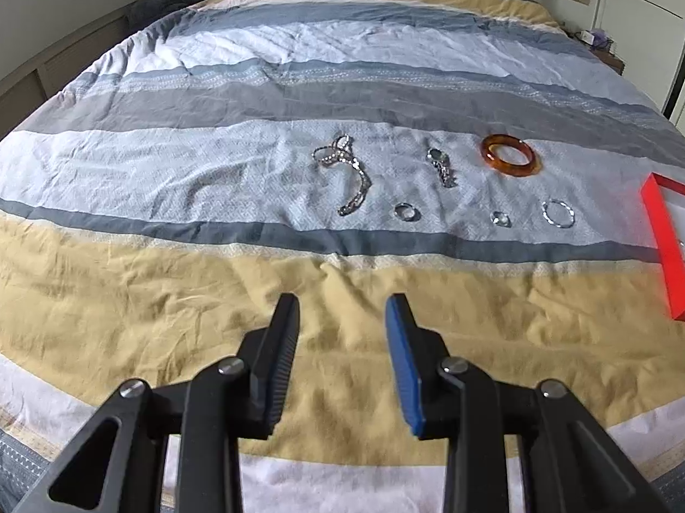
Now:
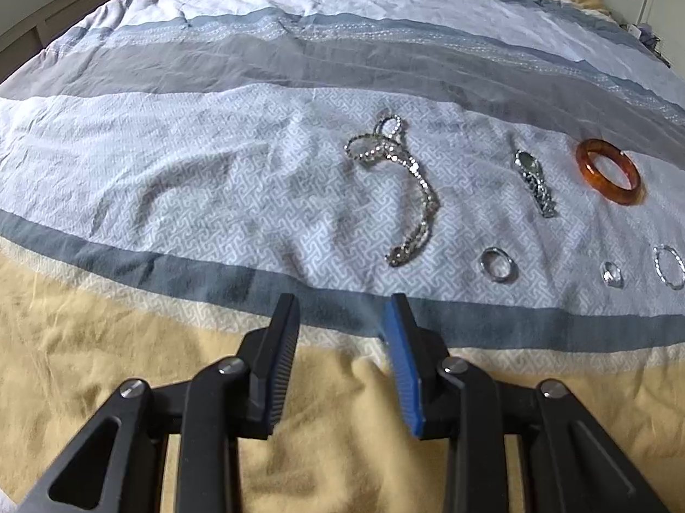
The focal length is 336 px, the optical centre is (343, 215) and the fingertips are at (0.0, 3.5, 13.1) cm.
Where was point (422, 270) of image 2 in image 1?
[358, 216]
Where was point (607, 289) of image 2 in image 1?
[494, 227]
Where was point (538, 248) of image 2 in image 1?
[437, 203]
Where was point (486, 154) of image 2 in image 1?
[406, 152]
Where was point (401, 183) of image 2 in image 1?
[347, 173]
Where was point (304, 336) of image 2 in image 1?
[293, 253]
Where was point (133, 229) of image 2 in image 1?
[183, 210]
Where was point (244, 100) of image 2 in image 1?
[246, 131]
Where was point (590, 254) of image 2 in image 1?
[481, 207]
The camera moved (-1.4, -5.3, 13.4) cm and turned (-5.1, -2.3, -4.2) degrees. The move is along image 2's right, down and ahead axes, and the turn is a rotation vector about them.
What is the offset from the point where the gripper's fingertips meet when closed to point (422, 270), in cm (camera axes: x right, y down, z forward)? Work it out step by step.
In image 1: (358, 216)
Lens distortion: small
With the camera's turn undone = (358, 216) rotated by (5.1, 2.3, 4.2) degrees = (373, 188)
Parallax in y = 188 - 270 = -82 px
Pixels from centre = 188 - 215 = -27 px
Depth = (focal length · move down - pixels from centre · move ahead) / parallax = (336 · (-5.3) - (-27) · 13.4) / (-82) = (-1780.8 - (-361.8)) / (-82) = -1419 / (-82) = 17.3 cm
Right of the camera = (x - centre x) · depth / focal length = (422 - 343) · 17.3 / 336 = 4.1 cm
Down from the camera = (y - centre y) · depth / focal length = (270 - 215) · 17.3 / 336 = 2.8 cm
From the fingertips = (right, down, depth) - fingertips = (4.1, 2.8, 17.3) - (0.0, 3.5, 13.1) = (4.1, -0.7, 4.2) cm
Between the fingers? no
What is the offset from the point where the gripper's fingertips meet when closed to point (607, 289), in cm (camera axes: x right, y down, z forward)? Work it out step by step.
In image 1: (494, 227)
Lens distortion: too large to triangulate
Depth by eye ≈ 16.4 cm
Right of the camera ≈ 17.1 cm
Down from the camera ≈ 4.8 cm
From the fingertips = (right, down, depth) - fingertips = (17.1, 4.8, 16.4) - (0.0, 3.5, 13.1) = (17.1, 1.3, 3.3) cm
Between the fingers? no
